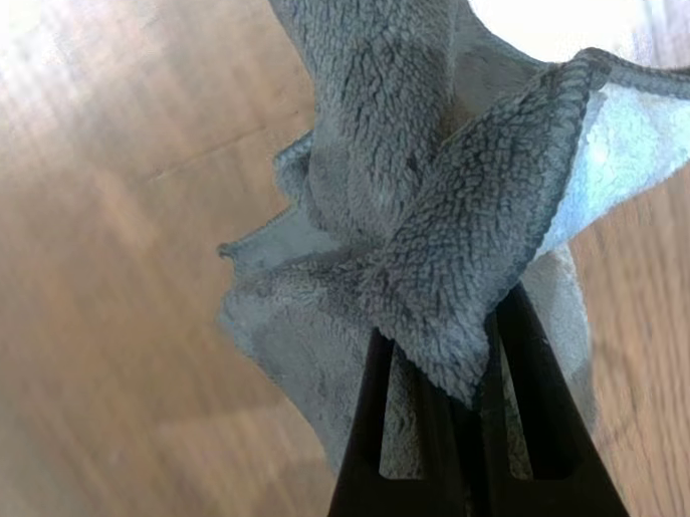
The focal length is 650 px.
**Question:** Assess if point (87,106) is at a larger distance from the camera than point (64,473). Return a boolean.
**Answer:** False

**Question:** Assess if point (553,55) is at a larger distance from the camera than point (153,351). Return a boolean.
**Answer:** False

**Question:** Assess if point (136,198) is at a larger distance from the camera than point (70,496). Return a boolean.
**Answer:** False

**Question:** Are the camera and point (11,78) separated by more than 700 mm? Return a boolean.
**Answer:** False

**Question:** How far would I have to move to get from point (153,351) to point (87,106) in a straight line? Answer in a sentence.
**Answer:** Taking depth into account, point (153,351) and point (87,106) are 123 mm apart.

